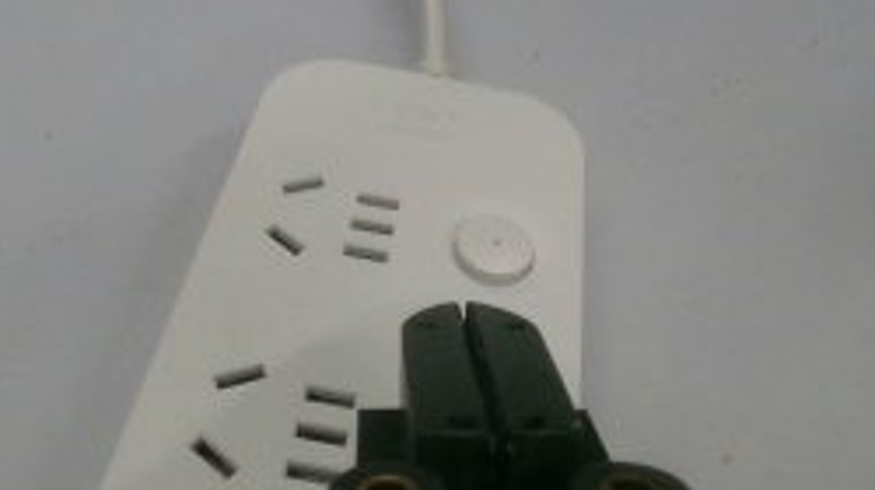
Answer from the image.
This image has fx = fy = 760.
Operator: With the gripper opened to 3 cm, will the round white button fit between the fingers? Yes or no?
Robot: Yes
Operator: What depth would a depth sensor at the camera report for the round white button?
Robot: Around 13.2 cm.
